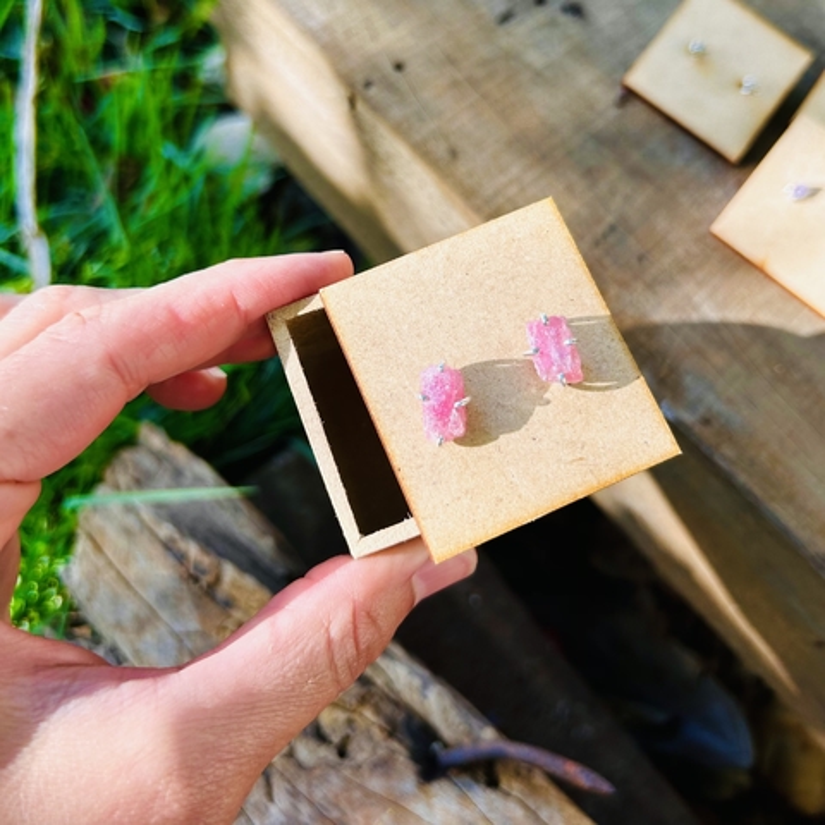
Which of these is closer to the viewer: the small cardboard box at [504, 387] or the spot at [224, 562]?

the small cardboard box at [504, 387]

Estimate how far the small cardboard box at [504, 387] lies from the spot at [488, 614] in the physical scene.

approximately 11.9 centimetres

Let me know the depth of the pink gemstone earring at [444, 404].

approximately 20.3 centimetres

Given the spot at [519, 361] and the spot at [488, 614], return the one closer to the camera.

the spot at [519, 361]

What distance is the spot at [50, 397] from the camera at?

approximately 22.2 centimetres

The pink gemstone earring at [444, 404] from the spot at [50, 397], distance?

approximately 7.5 centimetres

